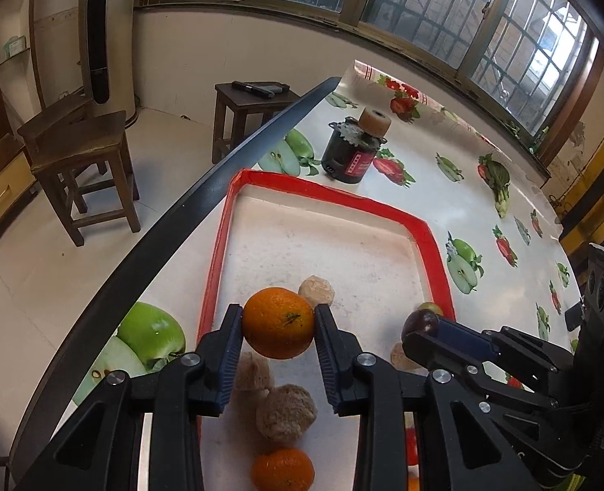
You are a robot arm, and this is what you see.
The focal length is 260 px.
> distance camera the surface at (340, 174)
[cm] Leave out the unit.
28.9
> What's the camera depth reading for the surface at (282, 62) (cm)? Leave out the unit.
110.7
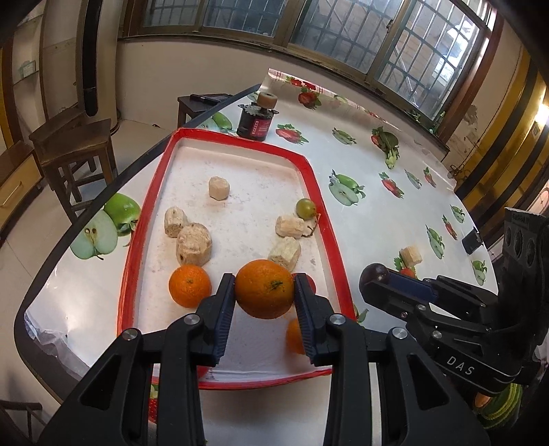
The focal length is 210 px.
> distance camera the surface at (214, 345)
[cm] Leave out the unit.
7.0
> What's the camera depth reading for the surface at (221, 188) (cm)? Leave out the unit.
23.5
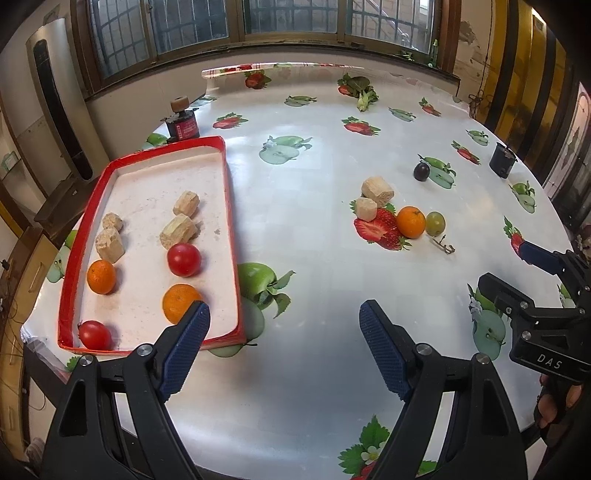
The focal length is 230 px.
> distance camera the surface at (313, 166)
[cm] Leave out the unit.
30.6
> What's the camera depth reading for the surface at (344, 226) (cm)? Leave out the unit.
23.9
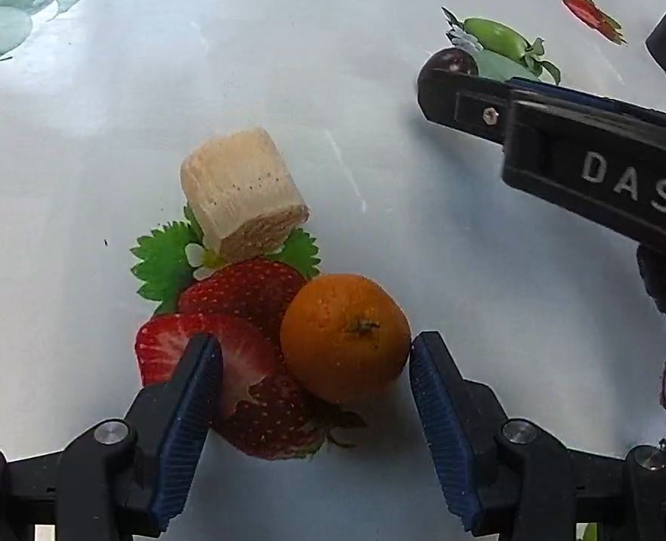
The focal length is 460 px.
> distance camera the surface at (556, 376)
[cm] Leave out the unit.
15.3
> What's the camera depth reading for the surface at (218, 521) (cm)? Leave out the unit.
11.0
